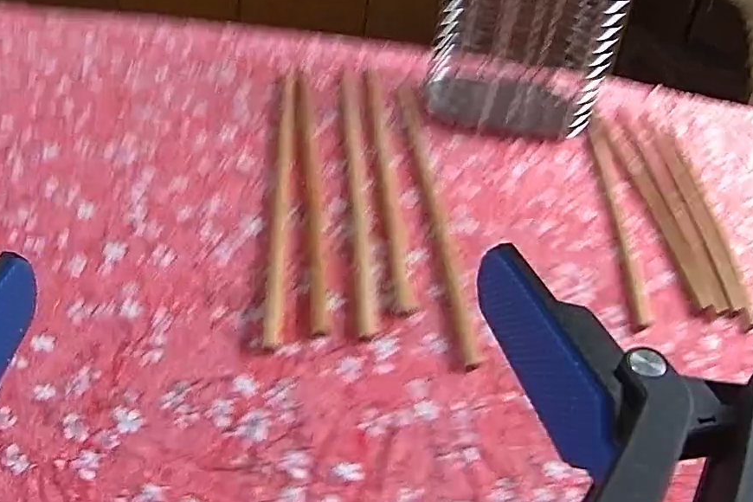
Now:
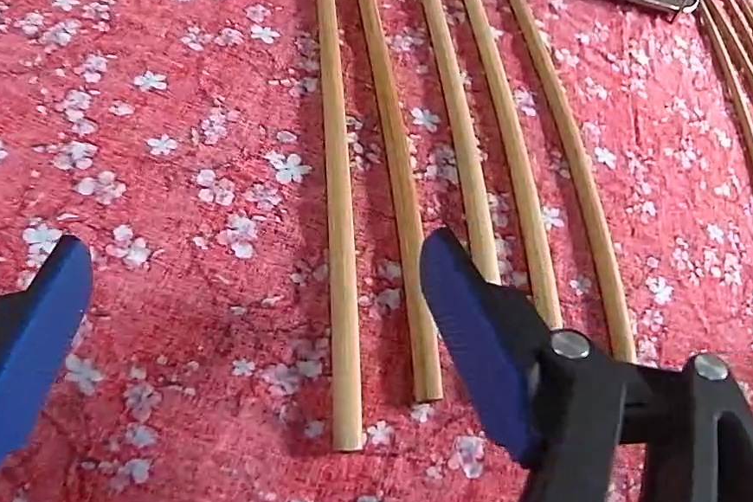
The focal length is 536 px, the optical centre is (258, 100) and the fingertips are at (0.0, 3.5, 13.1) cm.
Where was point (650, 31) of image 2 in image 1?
[533, 151]
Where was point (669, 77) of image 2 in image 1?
[541, 178]
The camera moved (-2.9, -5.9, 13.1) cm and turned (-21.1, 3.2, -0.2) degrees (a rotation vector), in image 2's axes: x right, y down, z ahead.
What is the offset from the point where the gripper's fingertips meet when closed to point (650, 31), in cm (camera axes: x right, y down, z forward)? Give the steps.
Match in image 1: (533, 151)
Lens distortion: too large to triangulate
Estimated depth ≈ 23.5 cm
Right of the camera ≈ 21.6 cm
Down from the camera ≈ -3.8 cm
From the fingertips = (right, down, depth) - fingertips = (21.6, -3.8, 23.5) - (0.0, 3.5, 13.1) = (21.6, -7.3, 10.4) cm
If I closed now, would that point be between the fingertips? no
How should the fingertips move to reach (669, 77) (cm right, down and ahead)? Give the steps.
Match in image 1: (541, 178)
Lens distortion: too large to triangulate
Estimated depth ≈ 21.3 cm
Right of the camera ≈ 20.9 cm
Down from the camera ≈ -1.2 cm
From the fingertips = (right, down, depth) - fingertips = (20.9, -1.2, 21.3) - (0.0, 3.5, 13.1) = (20.9, -4.7, 8.2) cm
If I closed now, would that point be between the fingertips? no
